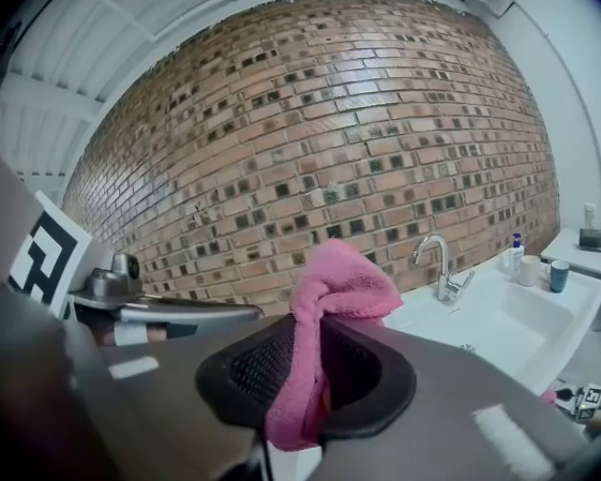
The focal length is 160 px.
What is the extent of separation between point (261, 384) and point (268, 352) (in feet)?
0.062

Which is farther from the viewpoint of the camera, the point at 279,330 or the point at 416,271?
the point at 416,271

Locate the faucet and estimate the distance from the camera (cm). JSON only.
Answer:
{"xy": [442, 286], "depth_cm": 43.2}

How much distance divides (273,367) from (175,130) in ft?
2.981

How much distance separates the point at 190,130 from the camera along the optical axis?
0.531 meters

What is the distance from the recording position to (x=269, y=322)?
9.0 centimetres

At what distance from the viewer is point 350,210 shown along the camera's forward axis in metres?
0.505

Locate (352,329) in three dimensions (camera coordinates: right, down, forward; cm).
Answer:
(2.8, 4.9, 7.9)

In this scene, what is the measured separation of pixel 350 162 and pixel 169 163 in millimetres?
747

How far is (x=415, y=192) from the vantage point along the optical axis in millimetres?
462

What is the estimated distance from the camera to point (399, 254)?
1.661ft

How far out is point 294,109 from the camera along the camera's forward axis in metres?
0.471

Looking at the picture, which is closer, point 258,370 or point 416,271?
point 258,370

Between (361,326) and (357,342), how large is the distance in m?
0.017

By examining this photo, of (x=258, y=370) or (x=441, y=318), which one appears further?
(x=441, y=318)

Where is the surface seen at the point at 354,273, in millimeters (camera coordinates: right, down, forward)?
(37, 23, 106)

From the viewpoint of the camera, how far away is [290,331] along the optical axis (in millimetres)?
97

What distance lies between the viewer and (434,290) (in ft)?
1.570

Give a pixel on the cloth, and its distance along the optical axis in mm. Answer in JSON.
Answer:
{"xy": [330, 290], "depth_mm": 105}
